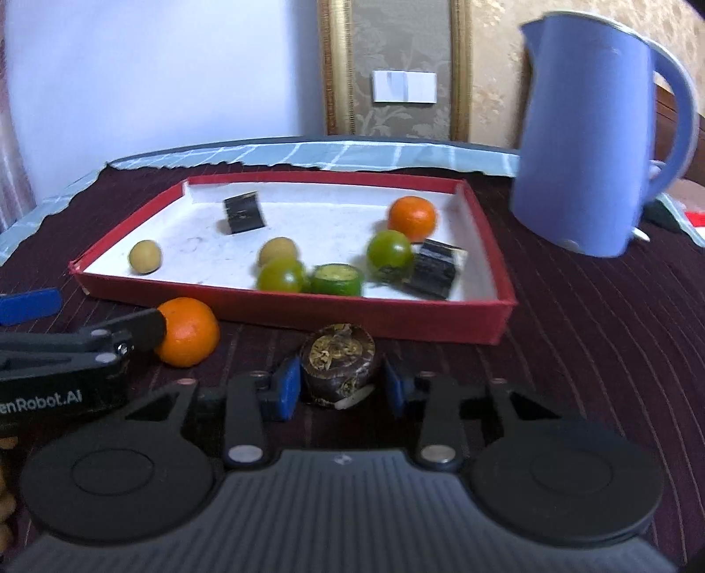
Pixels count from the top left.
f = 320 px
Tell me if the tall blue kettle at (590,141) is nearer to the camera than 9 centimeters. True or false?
false
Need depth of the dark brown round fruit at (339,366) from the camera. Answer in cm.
about 12.9 centimeters
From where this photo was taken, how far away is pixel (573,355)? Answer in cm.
about 15.9 centimeters
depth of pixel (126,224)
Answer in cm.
about 26.9 centimeters
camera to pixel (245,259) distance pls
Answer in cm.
about 25.9 centimeters
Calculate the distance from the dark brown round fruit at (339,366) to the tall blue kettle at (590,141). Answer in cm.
about 27.6 centimeters
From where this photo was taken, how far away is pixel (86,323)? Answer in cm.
about 20.5 centimeters
